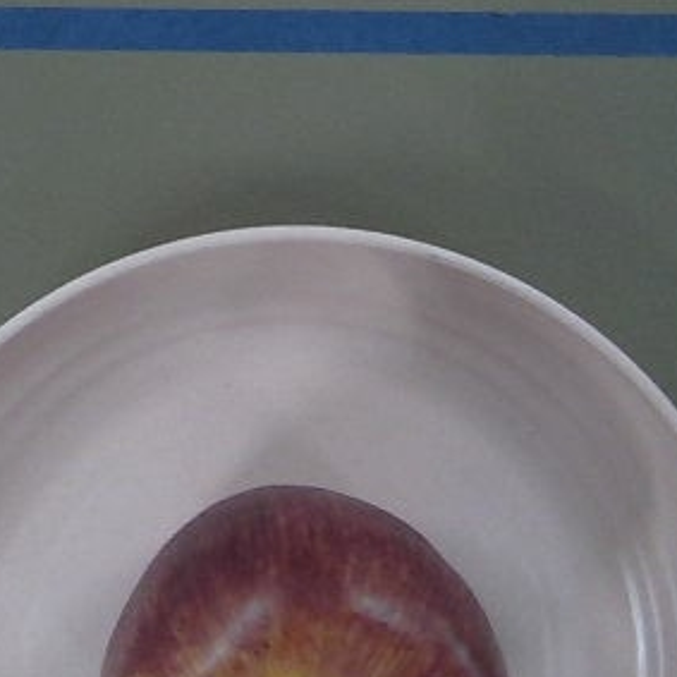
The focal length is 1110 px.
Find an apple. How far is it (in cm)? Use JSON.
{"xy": [297, 642], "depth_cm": 18.3}
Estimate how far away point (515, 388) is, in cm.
24.5
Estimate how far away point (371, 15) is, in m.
0.26
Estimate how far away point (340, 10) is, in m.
0.26
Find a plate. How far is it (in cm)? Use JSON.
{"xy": [376, 367], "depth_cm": 25.0}
